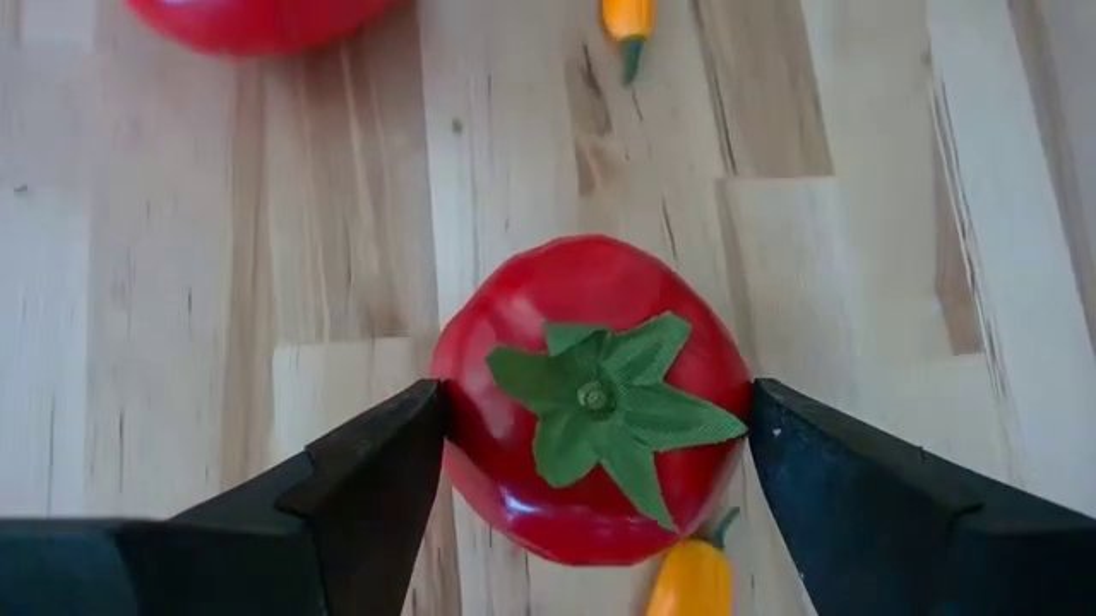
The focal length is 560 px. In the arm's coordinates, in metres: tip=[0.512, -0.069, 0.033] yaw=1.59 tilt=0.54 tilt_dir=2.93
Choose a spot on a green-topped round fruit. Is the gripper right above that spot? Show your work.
Green-topped round fruit: pixel (591, 402)
Spot straight below the gripper: (603, 409)
Offset right in the picture ≈ -0.006 m
Offset up in the picture ≈ 0.001 m
Picture right, in the arm's axes = (cos(yaw), sin(yaw)) = (cos(1.59), sin(1.59)) = (-0.019, 1.000)
Picture up, in the arm's axes = (-sin(yaw), cos(yaw)) = (-1.000, -0.019)
Move = offset right × picture right + offset up × picture up = -0.006 × (-0.019, 1.000) + 0.001 × (-1.000, -0.019) = (-0.001, -0.006) m
New position = tip + move = (0.512, -0.069) + (-0.001, -0.006) = (0.511, -0.075) m
Distance to move = √((-0.001)² + (-0.006)²) = 0.006 m
Lined up (within 0.02 m)? 0.006 < 0.02, so yes
